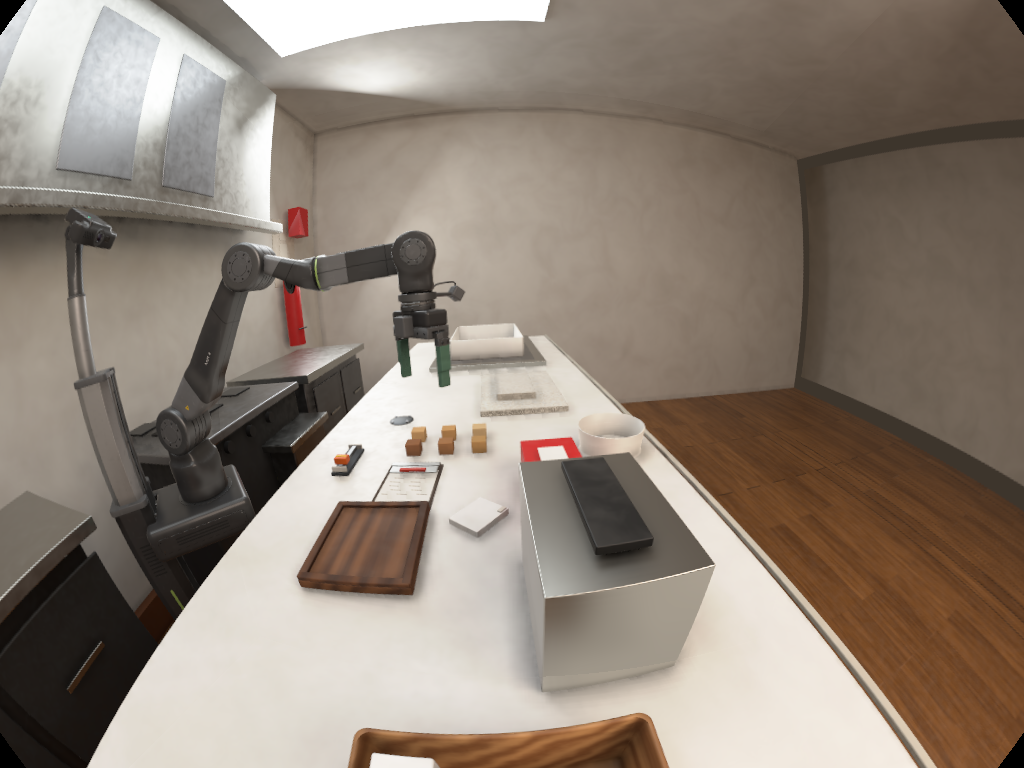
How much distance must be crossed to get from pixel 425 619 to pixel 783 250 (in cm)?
519.4

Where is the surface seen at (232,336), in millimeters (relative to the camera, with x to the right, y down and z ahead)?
(-612, -104, 654)

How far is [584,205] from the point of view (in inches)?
134.58

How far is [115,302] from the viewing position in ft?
3.31

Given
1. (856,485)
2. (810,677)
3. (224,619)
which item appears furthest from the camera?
(856,485)

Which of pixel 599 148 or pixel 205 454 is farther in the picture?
pixel 599 148

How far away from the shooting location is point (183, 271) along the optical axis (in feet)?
4.94

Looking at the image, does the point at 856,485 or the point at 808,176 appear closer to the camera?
the point at 856,485

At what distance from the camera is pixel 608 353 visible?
12.656ft

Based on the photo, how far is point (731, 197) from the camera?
3.44m

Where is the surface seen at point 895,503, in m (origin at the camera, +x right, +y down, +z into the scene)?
(2.743, 0.855, 1.551)

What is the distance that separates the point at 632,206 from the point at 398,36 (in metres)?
2.74

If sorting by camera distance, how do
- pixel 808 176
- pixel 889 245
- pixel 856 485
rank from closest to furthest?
pixel 856 485, pixel 889 245, pixel 808 176

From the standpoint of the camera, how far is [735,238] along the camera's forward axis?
358.2 centimetres

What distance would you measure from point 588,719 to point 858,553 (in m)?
2.21

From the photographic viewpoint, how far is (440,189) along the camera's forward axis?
3.28 metres

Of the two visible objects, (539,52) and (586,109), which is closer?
(539,52)

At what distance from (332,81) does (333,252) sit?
1.74 m

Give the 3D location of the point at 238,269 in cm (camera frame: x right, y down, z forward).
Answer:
(-53.3, -22.3, 56.8)

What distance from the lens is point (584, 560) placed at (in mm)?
326

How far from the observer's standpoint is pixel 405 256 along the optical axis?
22.97 inches

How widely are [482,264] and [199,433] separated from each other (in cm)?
316.5

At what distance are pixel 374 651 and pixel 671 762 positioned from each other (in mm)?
392
